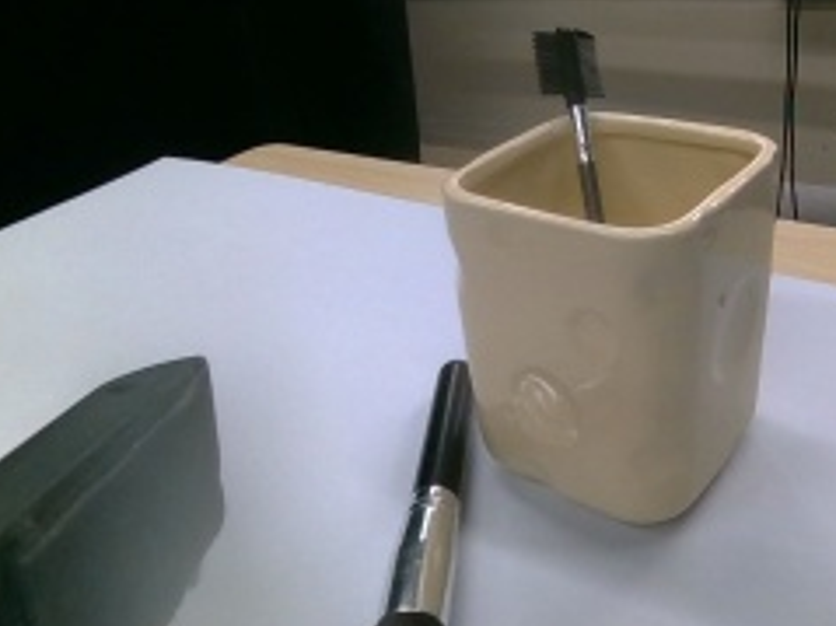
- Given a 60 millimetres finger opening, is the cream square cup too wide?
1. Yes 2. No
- 1
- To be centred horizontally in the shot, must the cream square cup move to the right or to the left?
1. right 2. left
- 2
